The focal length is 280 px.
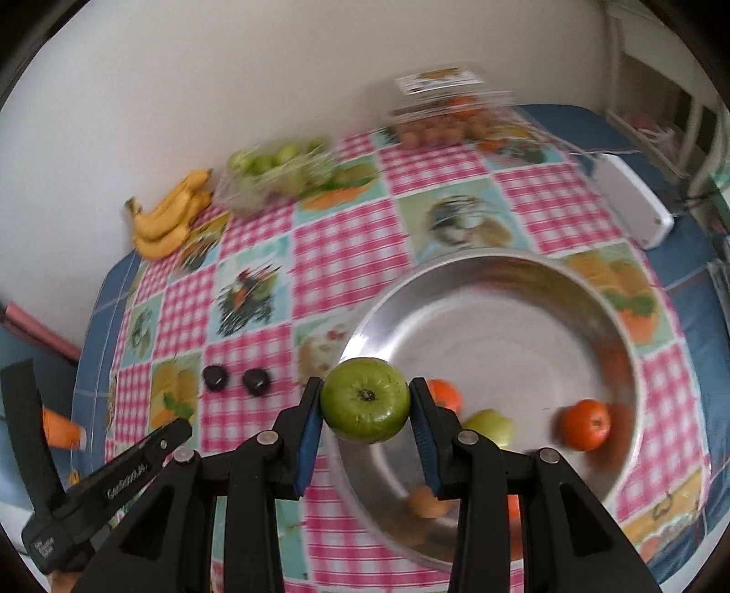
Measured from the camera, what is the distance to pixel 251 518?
0.04m

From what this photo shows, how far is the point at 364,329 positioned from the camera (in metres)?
0.20

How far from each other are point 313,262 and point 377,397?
213 mm

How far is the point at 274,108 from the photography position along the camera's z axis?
339mm

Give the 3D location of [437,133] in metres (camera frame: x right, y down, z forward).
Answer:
(0.099, -0.240, 0.308)

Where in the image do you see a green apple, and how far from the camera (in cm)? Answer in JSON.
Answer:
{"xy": [365, 400], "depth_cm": 10.1}

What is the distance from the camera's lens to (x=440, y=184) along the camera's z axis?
0.922 feet

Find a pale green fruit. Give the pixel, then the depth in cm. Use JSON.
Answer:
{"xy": [491, 427], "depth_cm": 14.4}

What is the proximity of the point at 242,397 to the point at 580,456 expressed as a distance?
0.29 m

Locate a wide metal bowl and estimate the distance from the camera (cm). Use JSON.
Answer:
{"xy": [497, 274], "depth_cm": 20.0}

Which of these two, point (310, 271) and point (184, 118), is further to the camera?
point (184, 118)

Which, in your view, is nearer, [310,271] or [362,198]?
[310,271]

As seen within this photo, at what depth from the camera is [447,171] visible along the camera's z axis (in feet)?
0.94

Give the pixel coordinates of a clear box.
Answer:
[447,119]

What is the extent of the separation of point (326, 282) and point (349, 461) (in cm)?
16.6

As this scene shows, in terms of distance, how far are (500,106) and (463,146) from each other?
81mm

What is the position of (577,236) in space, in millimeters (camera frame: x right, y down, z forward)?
(210, -76, 209)

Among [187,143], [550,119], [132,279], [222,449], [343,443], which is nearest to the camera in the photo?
[343,443]

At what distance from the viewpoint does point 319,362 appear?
23.5cm

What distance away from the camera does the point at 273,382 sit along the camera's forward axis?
0.24 metres

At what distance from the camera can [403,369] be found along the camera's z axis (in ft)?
0.69

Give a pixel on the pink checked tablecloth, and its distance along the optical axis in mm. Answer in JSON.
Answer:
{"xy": [347, 256], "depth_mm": 276}
